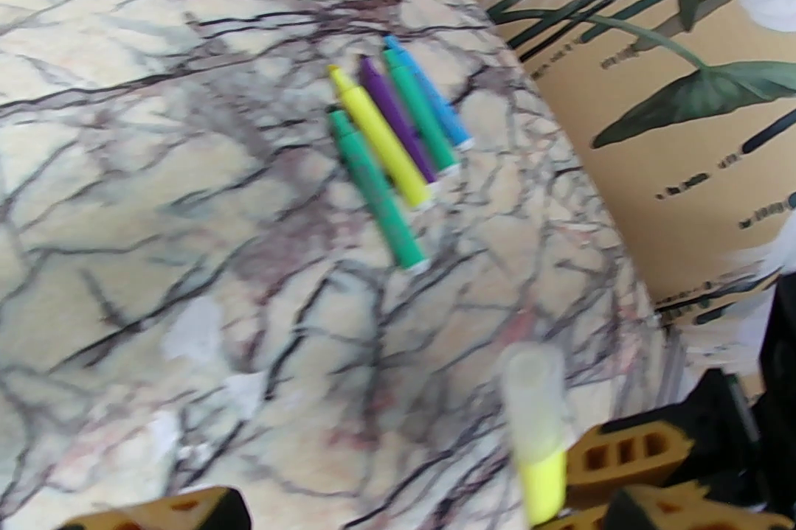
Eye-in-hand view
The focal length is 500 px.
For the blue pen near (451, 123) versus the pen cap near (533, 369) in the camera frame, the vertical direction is up.
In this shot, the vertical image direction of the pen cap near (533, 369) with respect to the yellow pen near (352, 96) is down.
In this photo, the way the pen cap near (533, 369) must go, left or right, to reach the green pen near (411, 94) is left.
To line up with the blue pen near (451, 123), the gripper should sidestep right.
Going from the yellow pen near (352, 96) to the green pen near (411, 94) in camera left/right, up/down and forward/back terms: 3.8 cm right, 1.8 cm up and 4.5 cm forward.
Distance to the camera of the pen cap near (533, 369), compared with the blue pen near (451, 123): closer.
